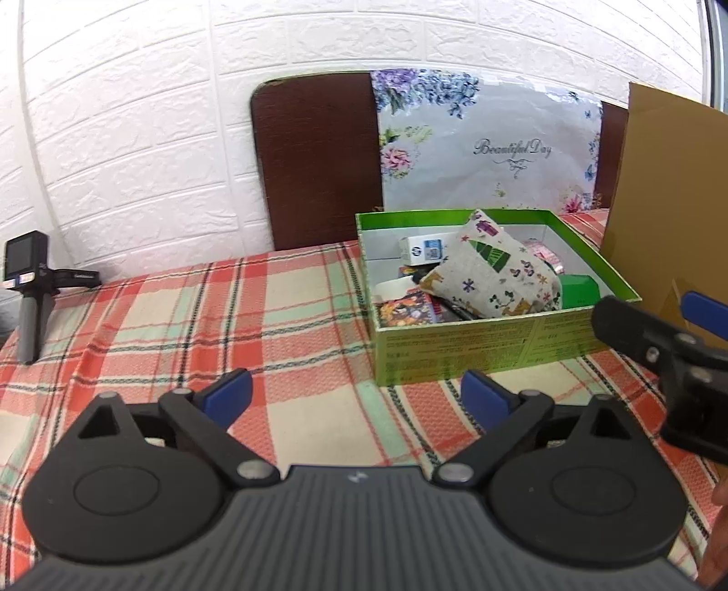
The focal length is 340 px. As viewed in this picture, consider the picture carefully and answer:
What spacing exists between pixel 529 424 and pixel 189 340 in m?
0.339

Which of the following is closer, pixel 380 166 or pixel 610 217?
pixel 610 217

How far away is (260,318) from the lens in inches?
14.03

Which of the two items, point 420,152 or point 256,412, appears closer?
point 256,412

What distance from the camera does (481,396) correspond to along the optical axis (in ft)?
0.372

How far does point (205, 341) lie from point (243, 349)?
4.7 cm

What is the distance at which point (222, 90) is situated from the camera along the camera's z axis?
36.1 cm

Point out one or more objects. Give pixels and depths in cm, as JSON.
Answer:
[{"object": "plaid cloth", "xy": [181, 318], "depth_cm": 36.1}, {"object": "green box", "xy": [478, 345], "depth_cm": 25.2}]

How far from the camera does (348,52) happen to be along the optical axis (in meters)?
0.370

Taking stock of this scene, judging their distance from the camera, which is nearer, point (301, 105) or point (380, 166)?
point (301, 105)

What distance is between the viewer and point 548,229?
1.329 ft

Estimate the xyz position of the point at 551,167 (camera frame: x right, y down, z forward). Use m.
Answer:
(0.352, -0.221, 0.504)

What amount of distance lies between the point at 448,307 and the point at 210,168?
35.8 centimetres

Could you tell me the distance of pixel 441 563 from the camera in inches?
1.44

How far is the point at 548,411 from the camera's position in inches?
3.10

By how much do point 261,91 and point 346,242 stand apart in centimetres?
24.6

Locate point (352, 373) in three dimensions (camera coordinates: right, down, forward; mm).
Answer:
(-2, 71, 288)

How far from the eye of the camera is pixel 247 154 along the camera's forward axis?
0.420 metres
